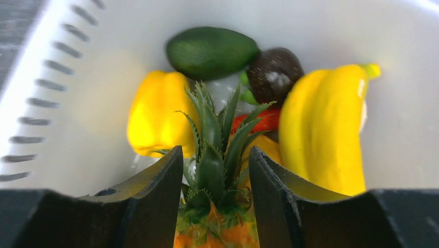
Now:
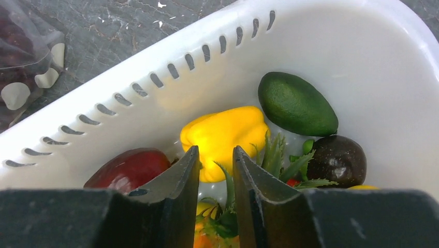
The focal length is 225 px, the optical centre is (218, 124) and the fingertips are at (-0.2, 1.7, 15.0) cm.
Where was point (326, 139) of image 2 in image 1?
[254, 62]
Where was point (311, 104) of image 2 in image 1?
[215, 42]
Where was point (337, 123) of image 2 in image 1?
[253, 41]
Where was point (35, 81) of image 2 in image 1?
out of view
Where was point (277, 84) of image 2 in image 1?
[177, 47]
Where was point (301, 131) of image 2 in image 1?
[228, 71]
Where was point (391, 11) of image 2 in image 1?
out of view
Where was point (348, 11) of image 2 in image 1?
out of view
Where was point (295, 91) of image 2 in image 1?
[194, 42]
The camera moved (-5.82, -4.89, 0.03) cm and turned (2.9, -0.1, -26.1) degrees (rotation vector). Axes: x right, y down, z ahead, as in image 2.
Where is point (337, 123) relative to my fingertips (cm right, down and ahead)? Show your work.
Match in image 1: (253, 41)
Lens distortion: small
Corrected for the turn = (253, 41) rotated by (-2.9, 0.1, 26.1) degrees = (283, 77)
Shift in x = 283 − 337 = -54 px
Pixels from centre = 283 − 218 = 65 px
Depth = (focal length × move right − pixels from centre × move ahead) / shift = (225 × (-5.82) − 65 × 0.03) / (-54) = (-1309.5 − 1.95) / (-54) = -1311.45 / (-54) = 24.3 cm
Right of the camera ≈ 13.0 cm
Down from the camera ≈ -0.2 cm
From the fingertips = (right, down, depth) − fingertips = (13.0, -0.2, 24.3) − (-0.2, 1.7, 15.0) = (13.2, -1.9, 9.3) cm
Would closing now pinch that exact spot? no
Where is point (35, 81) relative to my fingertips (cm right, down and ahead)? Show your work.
Match in image 1: out of view, so can't triangulate
Depth ≈ 24.3 cm
Right of the camera ≈ -20.0 cm
Down from the camera ≈ -4.8 cm
From the fingertips = (right, down, depth) − fingertips = (-20.0, -4.8, 24.3) − (-0.2, 1.7, 15.0) = (-19.8, -6.5, 9.3) cm
Would closing now pinch that exact spot? no
